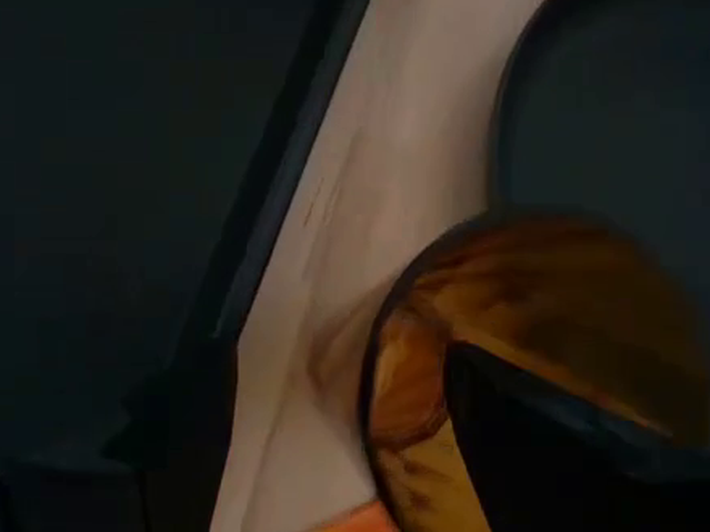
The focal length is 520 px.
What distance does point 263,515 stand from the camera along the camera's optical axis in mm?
215

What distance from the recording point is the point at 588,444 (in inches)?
2.64

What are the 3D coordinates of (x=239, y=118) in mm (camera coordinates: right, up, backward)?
(-50, 64, -224)

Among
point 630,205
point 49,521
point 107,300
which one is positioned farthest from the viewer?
point 630,205

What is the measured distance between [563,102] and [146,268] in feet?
0.70

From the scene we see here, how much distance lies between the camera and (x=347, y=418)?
0.23 meters

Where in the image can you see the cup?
(573,313)

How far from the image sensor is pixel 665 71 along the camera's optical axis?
289mm

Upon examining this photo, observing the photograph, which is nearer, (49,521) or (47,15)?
(49,521)

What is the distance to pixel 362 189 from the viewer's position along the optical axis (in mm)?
242

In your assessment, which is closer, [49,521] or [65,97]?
[49,521]

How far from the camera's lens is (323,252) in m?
0.23

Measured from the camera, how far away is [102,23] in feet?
0.70

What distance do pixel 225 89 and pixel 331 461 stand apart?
0.17m

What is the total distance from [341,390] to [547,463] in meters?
0.16

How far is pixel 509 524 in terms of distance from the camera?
84 mm

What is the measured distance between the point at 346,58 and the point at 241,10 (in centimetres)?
5.2

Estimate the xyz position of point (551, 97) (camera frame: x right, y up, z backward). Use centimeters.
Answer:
(9.5, 8.2, -26.7)
